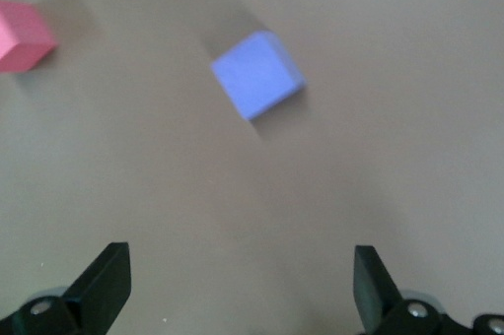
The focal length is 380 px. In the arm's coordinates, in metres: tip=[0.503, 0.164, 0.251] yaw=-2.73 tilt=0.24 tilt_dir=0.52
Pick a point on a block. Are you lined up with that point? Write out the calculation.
Block: at (6, 36)
Spot straight below the gripper: (314, 136)
Offset right in the picture ≈ -0.338 m
Offset up in the picture ≈ 0.111 m
Picture right, in the arm's axes = (cos(yaw), sin(yaw)) = (cos(-2.73), sin(-2.73)) = (-0.916, -0.400)
Picture up, in the arm's axes = (-sin(yaw), cos(yaw)) = (0.400, -0.916)
Move = offset right × picture right + offset up × picture up = -0.338 × (-0.916, -0.400) + 0.111 × (0.400, -0.916) = (0.354, 0.034) m
New position = tip + move = (0.503, 0.164) + (0.354, 0.034) = (0.857, 0.198) m
Length of the move = √(0.354² + 0.034²) = 0.356 m
Lined up (within 0.02 m)? 0.356 ≥ 0.02, so no
